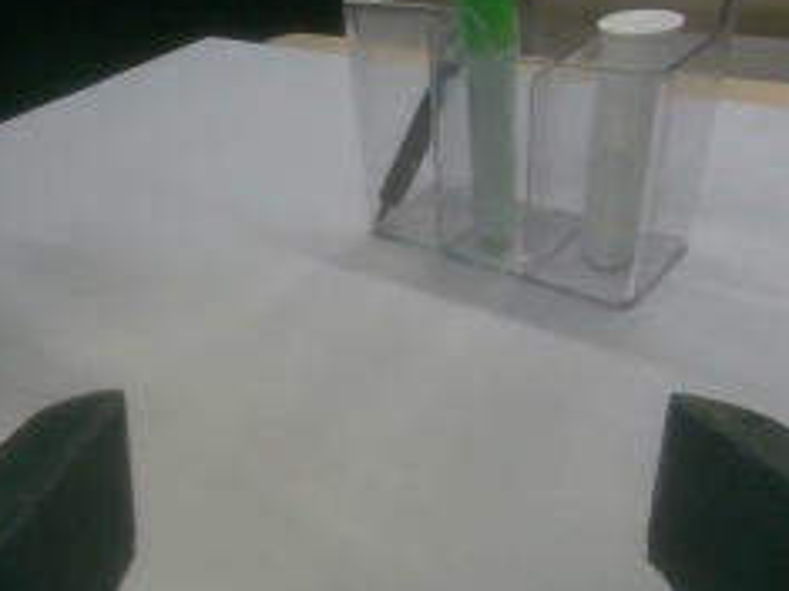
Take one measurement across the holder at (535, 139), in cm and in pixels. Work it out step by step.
Real size ≈ 12.9 cm
Opposite edges: (364, 142), (706, 142)
Apparent size = 706 − 364 = 342 px
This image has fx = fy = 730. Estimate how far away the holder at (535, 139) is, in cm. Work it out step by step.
Distance = focal length × real size ÷ apparent size = 730 × 12.9 ÷ 342 = 27.5 cm
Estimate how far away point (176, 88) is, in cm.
54.4
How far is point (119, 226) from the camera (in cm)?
38.1
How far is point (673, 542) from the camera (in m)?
0.091
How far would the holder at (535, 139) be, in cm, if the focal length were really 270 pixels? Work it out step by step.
Distance = focal length × real size ÷ apparent size = 270 × 12.9 ÷ 342 = 10.2 cm
